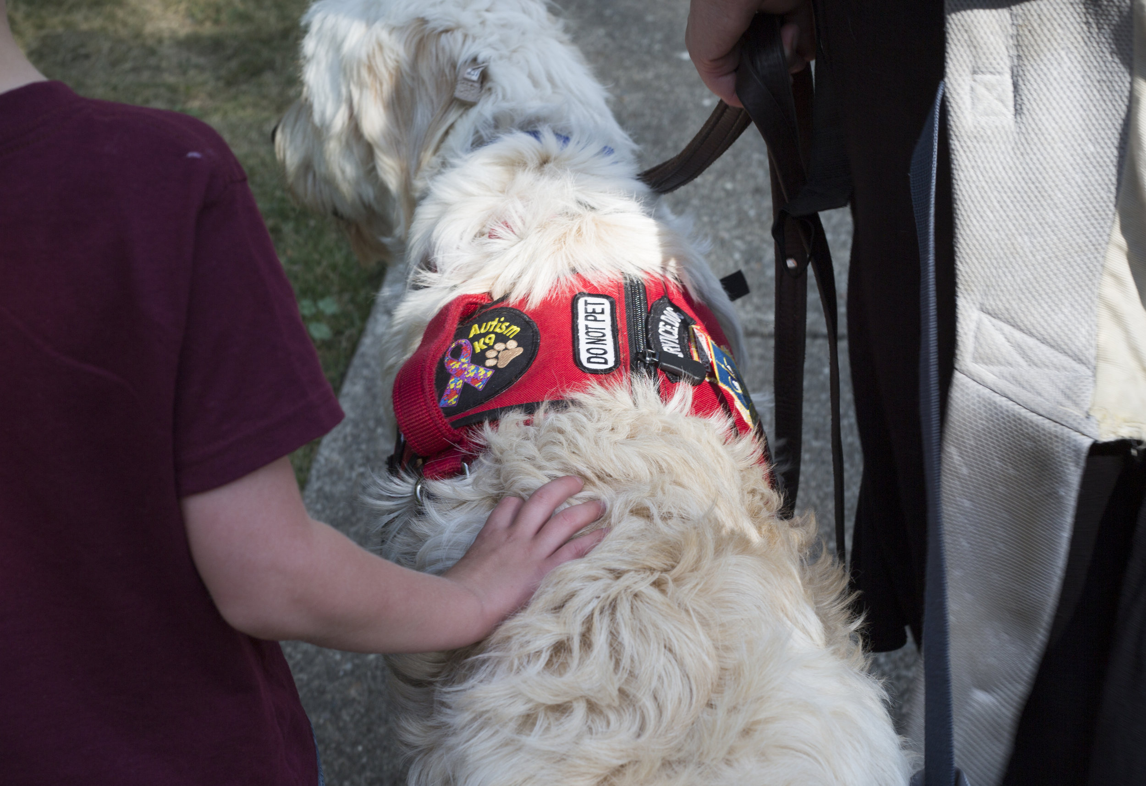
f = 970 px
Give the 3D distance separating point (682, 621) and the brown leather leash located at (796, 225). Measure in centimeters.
32.7 cm
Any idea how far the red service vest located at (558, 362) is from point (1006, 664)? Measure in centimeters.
34.9 cm
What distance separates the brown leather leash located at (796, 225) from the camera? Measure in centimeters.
72.7 cm
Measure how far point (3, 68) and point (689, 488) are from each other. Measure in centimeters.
42.8 cm
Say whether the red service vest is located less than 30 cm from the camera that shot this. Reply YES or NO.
NO
